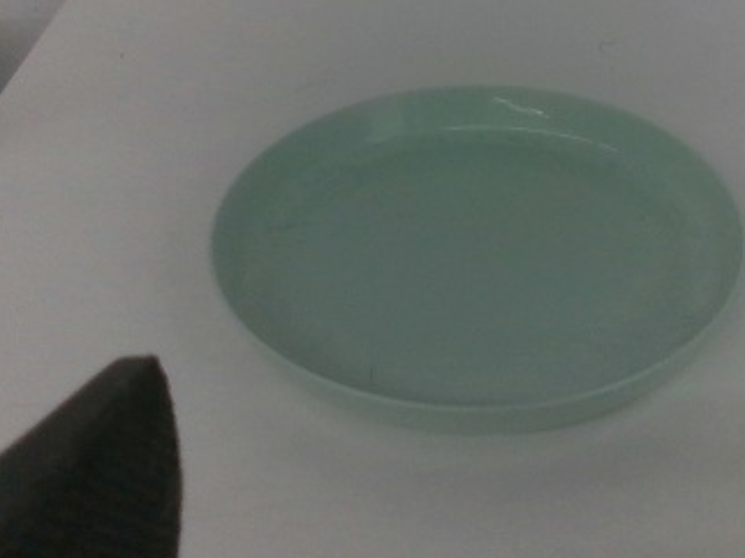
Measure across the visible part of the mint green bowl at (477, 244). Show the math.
Physical size ≈ 18.6 cm
Edge pixels: (216, 220), (736, 277)
Apparent size = √((736 − 216)² + (277 − 220)²) = 523 px
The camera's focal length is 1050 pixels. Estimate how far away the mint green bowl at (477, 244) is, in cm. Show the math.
Distance from the camera = focal length × physical size / apparent size = 1050 × 18.6 / 523 = 37.3 cm
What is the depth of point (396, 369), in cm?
33.2
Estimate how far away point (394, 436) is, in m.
0.309
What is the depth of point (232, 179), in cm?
43.5
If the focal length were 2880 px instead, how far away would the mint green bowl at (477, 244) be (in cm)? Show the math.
Distance from the camera = focal length × physical size / apparent size = 2880 × 18.6 / 523 = 102.4 cm
